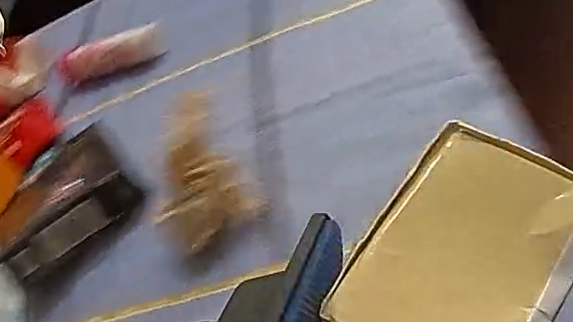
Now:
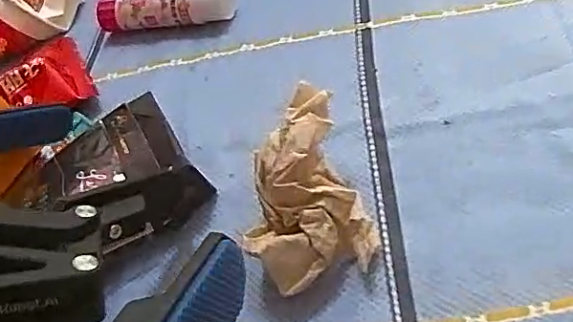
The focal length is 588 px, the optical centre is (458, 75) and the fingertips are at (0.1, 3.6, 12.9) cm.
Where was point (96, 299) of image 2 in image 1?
[65, 284]
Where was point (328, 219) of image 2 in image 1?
[206, 192]
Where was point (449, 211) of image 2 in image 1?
[322, 170]
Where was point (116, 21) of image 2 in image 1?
[75, 74]
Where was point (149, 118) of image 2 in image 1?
[94, 143]
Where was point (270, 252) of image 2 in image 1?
[173, 224]
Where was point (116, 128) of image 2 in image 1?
[69, 156]
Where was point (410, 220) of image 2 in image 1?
[293, 182]
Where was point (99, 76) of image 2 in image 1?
[66, 120]
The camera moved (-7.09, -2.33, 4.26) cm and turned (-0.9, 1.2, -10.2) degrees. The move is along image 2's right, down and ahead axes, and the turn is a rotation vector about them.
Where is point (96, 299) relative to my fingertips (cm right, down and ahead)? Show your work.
Match in image 1: (65, 284)
Lens distortion: too large to triangulate
Estimated depth ≈ 12.8 cm
Right of the camera ≈ -9.8 cm
Down from the camera ≈ 6.1 cm
From the fingertips = (right, down, depth) − fingertips = (-9.8, 6.1, 12.8) − (0.1, 3.6, 12.9) = (-9.9, 2.5, -0.1) cm
Between the fingers? no
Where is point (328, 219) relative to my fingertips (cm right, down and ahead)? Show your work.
Match in image 1: (206, 192)
Lens distortion: too large to triangulate
Estimated depth ≈ 18.9 cm
Right of the camera ≈ -4.3 cm
Down from the camera ≈ 4.8 cm
From the fingertips = (right, down, depth) − fingertips = (-4.3, 4.8, 18.9) − (0.1, 3.6, 12.9) = (-4.4, 1.2, 6.0) cm
Between the fingers? no
